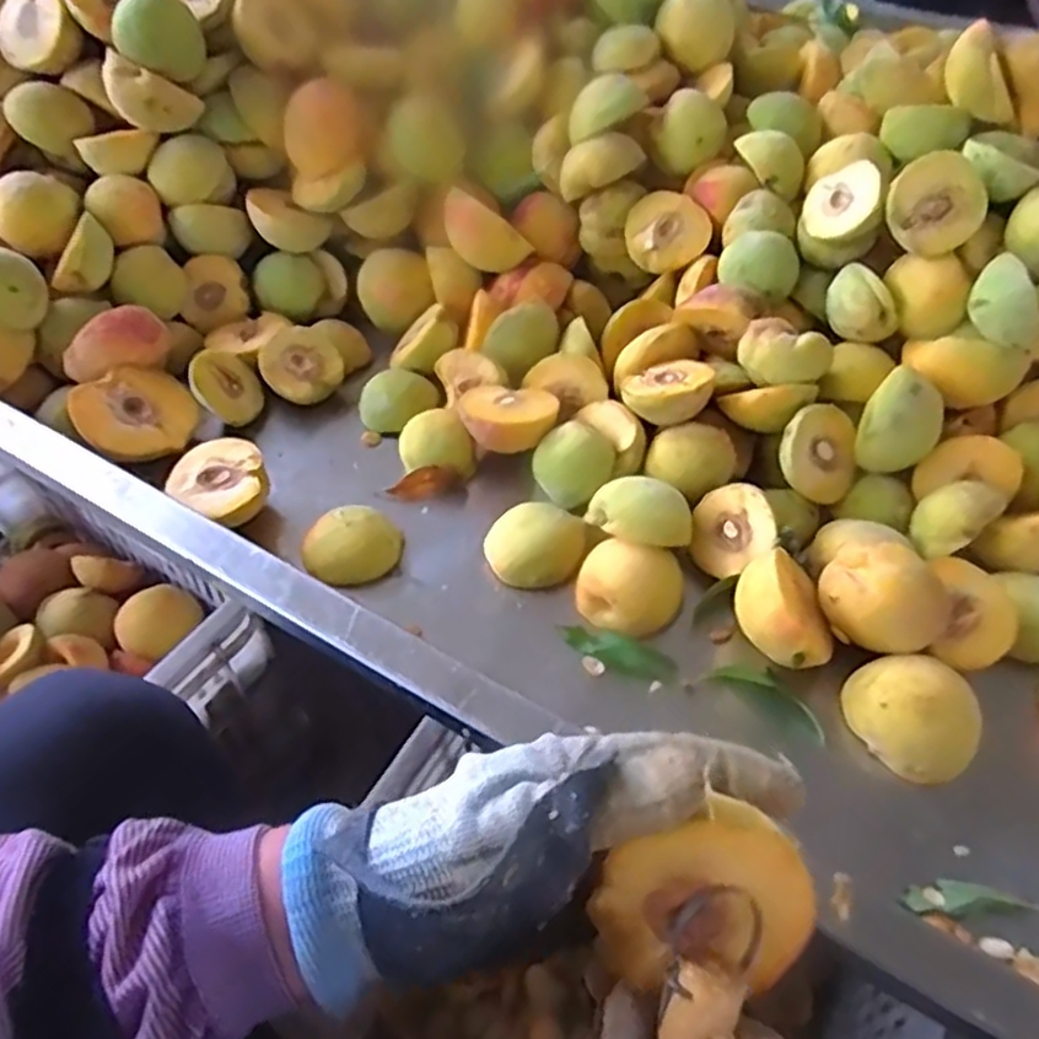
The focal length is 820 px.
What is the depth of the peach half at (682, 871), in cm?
28.4
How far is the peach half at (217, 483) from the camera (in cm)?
53.1
